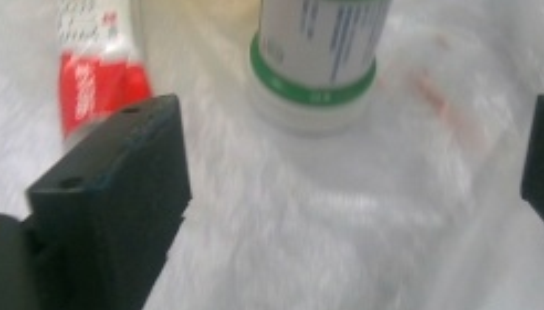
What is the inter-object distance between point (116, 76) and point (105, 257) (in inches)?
2.79

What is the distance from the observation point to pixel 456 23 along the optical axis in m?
0.184

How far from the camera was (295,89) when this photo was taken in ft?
0.448

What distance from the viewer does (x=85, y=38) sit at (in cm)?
14.3

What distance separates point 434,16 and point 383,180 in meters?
0.083

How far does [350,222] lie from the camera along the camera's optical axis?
0.131 m

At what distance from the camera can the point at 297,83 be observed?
5.30 inches

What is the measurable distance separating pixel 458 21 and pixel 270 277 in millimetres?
130

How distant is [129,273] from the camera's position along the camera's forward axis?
80mm

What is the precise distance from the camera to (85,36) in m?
0.143

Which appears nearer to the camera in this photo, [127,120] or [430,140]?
[127,120]

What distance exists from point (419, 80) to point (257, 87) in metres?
0.059

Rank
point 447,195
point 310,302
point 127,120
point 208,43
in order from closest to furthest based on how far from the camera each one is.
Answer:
point 127,120
point 310,302
point 447,195
point 208,43

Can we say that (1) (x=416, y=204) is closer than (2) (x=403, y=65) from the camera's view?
Yes

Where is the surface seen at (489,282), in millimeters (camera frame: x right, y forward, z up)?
(60, 124, -35)

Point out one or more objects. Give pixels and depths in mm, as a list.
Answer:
- bottle [328, 14]: 114 mm

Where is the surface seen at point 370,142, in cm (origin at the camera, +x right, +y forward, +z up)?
(3.1, 14.7, 0.4)

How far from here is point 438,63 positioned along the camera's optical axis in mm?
170
